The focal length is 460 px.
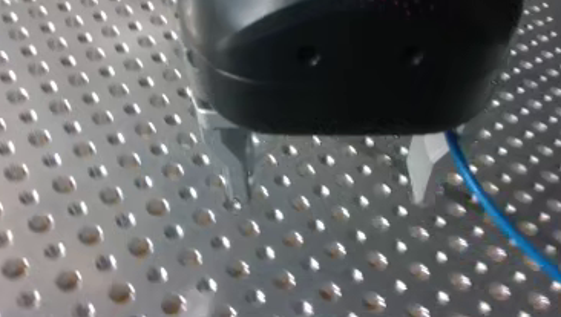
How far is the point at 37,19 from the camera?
0.258 m

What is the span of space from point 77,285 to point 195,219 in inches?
2.02

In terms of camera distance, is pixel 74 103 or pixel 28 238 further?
pixel 74 103

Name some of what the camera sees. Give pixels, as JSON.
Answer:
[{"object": "blue cable", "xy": [523, 239]}]

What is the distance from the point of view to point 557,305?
21.2 cm

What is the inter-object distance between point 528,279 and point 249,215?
0.448ft

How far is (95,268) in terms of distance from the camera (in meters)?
0.183

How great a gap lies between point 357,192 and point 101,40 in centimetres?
15.9

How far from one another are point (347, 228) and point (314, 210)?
0.017 metres

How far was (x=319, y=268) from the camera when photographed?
20.1 centimetres

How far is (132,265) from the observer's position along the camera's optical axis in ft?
0.612

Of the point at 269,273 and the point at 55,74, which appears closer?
the point at 269,273

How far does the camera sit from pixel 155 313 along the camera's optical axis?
0.177 m

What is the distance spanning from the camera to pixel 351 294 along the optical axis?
196 mm

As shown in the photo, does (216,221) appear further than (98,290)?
Yes

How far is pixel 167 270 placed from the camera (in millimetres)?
188

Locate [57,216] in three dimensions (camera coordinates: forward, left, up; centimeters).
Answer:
(19.3, 9.0, -2.4)

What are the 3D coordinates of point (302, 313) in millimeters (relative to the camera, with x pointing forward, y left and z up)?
(188, -9, -63)
